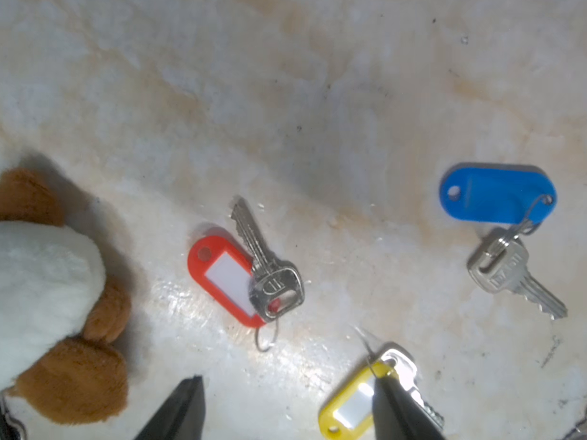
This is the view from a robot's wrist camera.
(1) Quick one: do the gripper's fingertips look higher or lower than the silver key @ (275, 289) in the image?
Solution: lower
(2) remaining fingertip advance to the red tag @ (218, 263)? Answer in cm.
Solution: around 5.9 cm
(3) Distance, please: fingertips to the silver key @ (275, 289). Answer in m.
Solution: around 0.059 m
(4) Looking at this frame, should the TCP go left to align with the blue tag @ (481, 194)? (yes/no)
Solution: no
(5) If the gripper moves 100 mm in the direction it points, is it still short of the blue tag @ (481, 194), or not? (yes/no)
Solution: no
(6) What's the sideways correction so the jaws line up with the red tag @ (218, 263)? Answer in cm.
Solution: 3.7 cm left
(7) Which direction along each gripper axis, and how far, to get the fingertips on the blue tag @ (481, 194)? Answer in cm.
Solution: 8.1 cm right, 3.0 cm up, 6.7 cm forward
